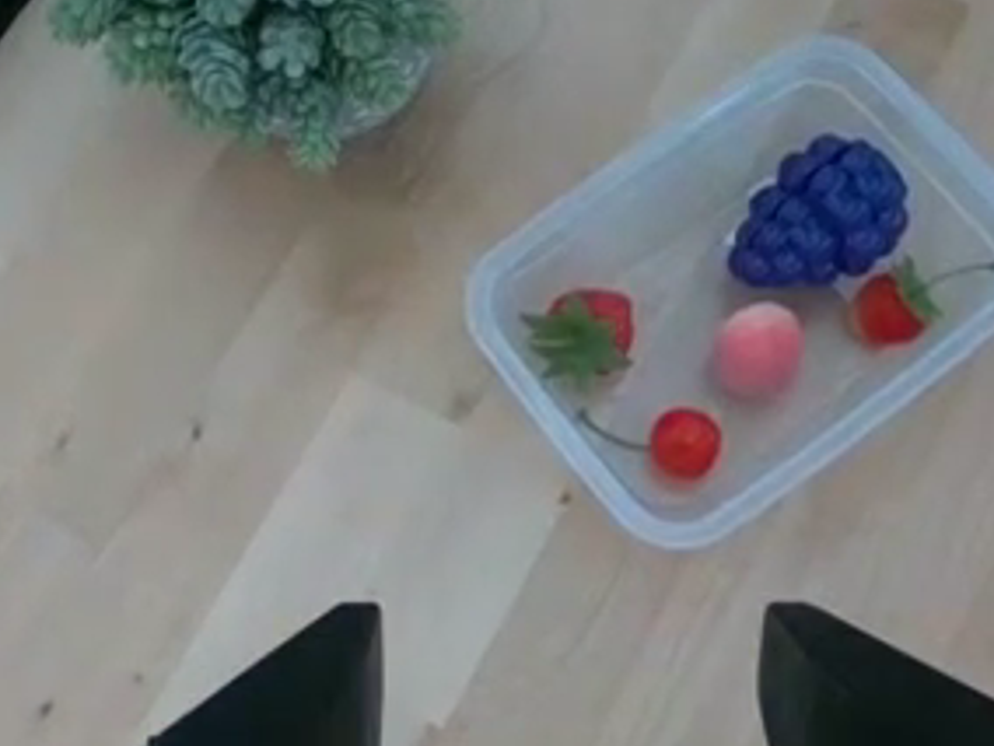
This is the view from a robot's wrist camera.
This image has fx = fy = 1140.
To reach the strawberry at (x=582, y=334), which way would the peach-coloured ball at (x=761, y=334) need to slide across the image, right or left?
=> Left
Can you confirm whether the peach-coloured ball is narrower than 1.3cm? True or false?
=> False
